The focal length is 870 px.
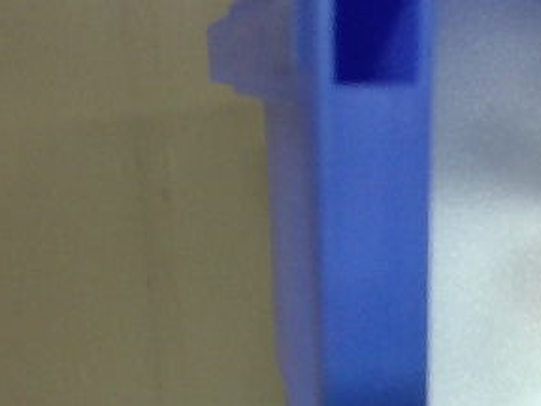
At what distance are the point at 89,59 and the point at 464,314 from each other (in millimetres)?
150

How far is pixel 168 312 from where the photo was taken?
30.9 centimetres

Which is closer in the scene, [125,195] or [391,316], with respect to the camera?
[391,316]

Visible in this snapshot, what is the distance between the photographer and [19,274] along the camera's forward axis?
309 millimetres

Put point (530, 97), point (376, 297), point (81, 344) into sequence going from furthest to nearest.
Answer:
point (81, 344) → point (530, 97) → point (376, 297)

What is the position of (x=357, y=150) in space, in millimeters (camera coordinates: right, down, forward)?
(9, -5, 90)

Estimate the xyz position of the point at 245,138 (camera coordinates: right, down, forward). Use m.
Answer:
(-0.008, -0.021, 0.299)

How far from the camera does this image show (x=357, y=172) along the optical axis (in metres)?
0.090

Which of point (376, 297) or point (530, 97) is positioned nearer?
point (376, 297)

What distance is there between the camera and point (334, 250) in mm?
92

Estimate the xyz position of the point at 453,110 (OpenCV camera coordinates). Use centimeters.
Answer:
(5.7, -2.8, 27.3)

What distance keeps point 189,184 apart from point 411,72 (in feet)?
0.711

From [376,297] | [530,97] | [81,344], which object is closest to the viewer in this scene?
[376,297]

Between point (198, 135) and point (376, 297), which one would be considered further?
point (198, 135)

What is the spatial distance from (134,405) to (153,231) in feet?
0.213

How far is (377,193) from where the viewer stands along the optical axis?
0.091 m

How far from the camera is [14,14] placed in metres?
0.296

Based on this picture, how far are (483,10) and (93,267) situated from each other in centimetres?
15.5

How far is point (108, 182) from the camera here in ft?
0.993

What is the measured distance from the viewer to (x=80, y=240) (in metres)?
0.306

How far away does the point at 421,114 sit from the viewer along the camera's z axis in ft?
0.295

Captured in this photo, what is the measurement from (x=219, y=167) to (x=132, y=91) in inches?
1.48

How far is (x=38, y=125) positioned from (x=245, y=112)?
70mm
